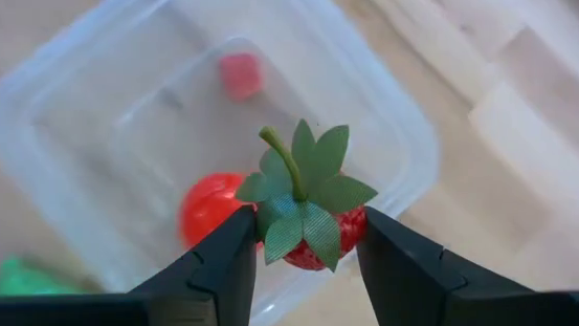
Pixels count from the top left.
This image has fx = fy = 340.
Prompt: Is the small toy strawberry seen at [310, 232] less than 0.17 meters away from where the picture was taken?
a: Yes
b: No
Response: a

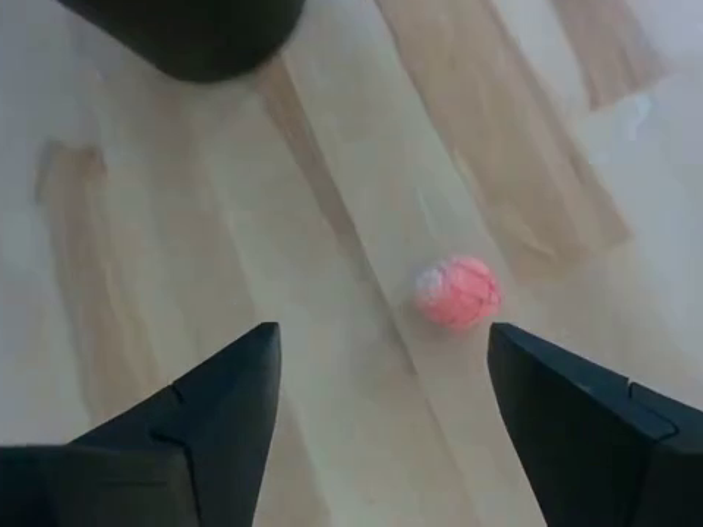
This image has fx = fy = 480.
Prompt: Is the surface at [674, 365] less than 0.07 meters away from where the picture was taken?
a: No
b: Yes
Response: a

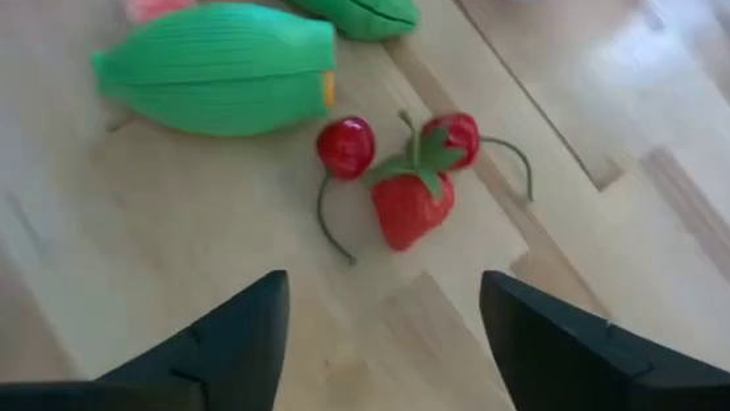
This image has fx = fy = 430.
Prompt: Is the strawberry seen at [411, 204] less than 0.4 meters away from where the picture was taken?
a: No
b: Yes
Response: b

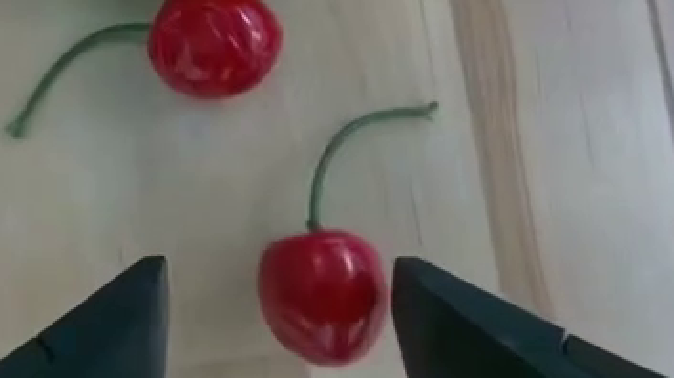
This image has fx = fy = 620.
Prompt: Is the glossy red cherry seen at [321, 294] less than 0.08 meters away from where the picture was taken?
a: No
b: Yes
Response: a

